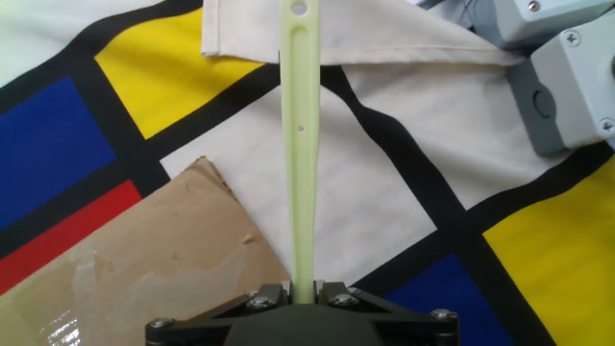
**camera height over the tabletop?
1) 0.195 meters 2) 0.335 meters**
2

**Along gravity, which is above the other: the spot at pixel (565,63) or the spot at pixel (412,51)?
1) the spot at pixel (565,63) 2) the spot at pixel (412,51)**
1

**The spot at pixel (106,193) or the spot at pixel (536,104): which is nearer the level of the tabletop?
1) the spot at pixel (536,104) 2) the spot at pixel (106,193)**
2

